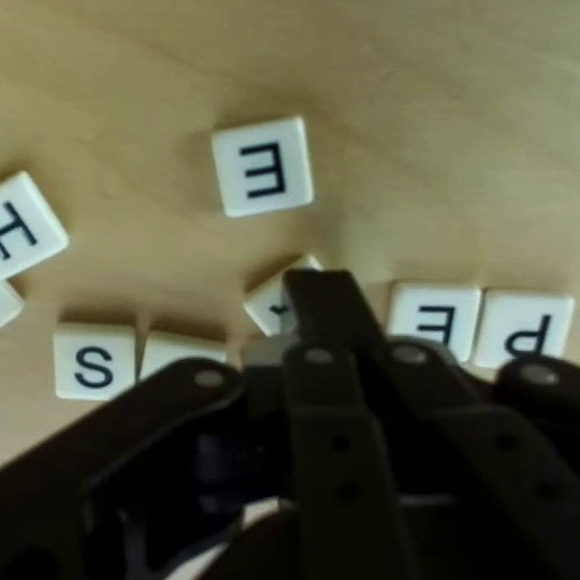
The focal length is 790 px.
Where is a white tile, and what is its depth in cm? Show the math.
Pixel: (260, 153)
Edge pixels: (217, 176), (308, 159)
Apparent size = sqrt((308 - 217)^2 + (176 - 159)^2) = 93 px
Physical size: about 1.9 cm
Depth = focal length * physical size / apparent size = 790 * 1.9 / 93 = 16.1 cm
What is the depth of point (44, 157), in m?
0.17
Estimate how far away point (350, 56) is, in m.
0.15
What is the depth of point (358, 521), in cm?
8.3
